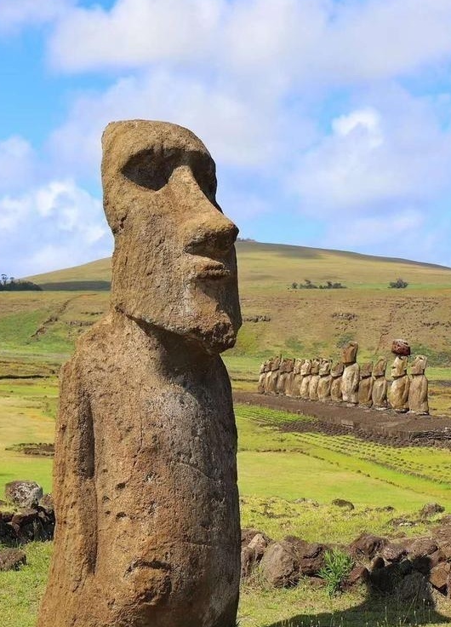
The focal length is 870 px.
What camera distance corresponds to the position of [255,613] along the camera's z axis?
7.64 m

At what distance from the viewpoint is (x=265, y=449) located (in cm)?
2138

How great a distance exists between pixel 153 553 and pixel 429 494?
11.1 metres

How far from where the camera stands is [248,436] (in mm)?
24022

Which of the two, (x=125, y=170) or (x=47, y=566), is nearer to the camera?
(x=125, y=170)

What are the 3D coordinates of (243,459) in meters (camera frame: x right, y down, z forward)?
(0.40, 3.21, 19.07)

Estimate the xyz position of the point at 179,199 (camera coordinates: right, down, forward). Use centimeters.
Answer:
(-32, -80, 615)

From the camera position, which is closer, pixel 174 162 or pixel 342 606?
pixel 174 162

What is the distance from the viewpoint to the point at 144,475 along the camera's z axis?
18.9 feet

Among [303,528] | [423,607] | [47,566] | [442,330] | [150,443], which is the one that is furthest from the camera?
[442,330]

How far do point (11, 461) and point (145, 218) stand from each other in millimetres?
12700

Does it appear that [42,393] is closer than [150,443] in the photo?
No

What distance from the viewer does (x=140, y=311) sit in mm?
5980

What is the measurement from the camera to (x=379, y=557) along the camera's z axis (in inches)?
340

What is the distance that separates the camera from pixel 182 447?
5.85 m

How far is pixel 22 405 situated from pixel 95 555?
24.8 m

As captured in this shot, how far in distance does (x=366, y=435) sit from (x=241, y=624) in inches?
739

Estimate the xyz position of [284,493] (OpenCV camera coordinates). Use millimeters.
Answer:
(1012, 3079, 14825)

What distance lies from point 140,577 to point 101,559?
13.3 inches

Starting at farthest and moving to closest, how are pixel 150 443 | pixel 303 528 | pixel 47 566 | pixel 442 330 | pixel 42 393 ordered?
pixel 442 330
pixel 42 393
pixel 303 528
pixel 47 566
pixel 150 443

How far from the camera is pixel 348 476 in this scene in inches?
686

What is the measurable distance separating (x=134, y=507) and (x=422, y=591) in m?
3.58

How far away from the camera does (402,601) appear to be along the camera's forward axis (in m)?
8.05
